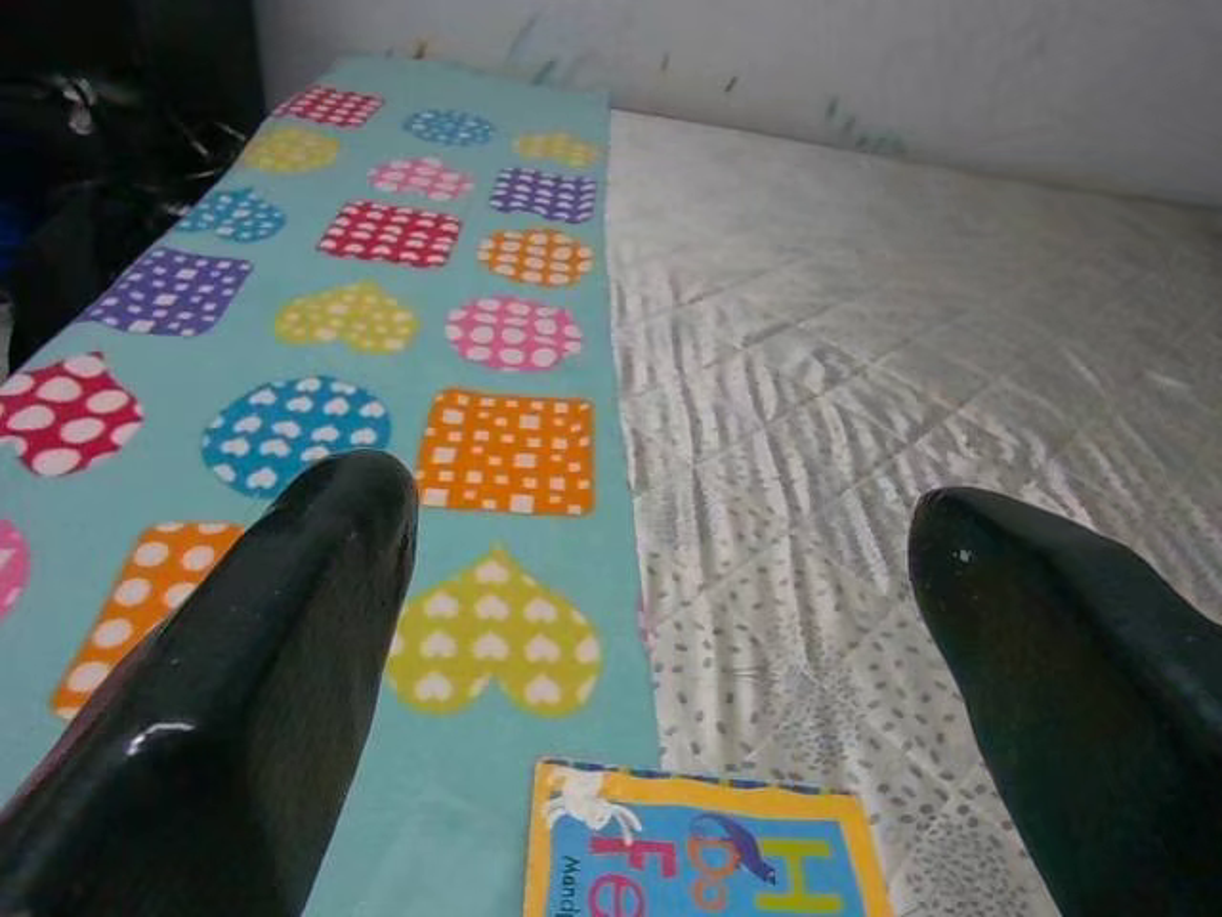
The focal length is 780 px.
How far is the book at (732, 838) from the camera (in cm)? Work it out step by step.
Real span ~ 17.8 cm
Edges: (531, 838), (873, 838)
Span in the image = 873 - 531 = 342 px
Depth = focal length * real span / span in the image = 780 * 17.8 / 342 = 40.6 cm
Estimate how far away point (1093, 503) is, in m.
0.670
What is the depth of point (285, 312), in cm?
68.0
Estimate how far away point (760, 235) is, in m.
0.991
